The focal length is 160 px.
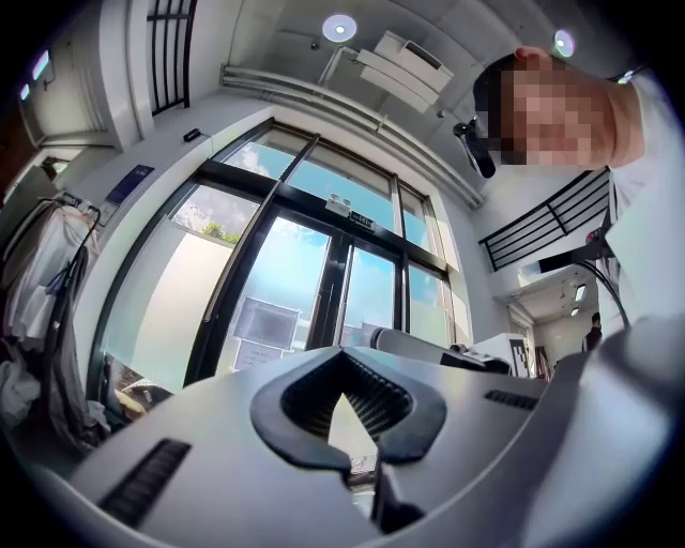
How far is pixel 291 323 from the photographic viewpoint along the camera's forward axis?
1213mm

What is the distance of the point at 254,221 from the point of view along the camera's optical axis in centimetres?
138.0

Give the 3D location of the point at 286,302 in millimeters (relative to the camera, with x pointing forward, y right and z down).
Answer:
(1267, -472, 253)

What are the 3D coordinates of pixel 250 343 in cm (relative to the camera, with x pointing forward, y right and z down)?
(103.5, -68.2, 52.6)

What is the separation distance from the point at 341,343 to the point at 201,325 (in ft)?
3.59

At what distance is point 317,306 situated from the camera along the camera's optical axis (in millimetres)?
1354

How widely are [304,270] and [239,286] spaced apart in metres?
0.57

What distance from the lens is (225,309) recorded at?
104.2 centimetres

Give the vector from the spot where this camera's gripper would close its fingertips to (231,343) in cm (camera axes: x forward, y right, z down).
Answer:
(86.6, -82.0, 46.6)

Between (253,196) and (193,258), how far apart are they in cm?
92.6

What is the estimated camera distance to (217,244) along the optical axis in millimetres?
1273

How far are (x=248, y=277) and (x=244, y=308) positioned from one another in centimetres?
25.9

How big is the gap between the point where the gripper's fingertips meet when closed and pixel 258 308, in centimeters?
126.5

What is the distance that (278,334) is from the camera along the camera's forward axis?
1141 millimetres

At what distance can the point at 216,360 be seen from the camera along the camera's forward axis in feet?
2.88

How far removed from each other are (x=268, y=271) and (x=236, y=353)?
698 mm

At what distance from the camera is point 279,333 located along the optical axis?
45.20 inches

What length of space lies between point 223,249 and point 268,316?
0.76 m

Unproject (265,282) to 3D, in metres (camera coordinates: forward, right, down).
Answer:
(1.263, -0.647, 0.088)

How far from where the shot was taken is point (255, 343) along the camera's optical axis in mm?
1047
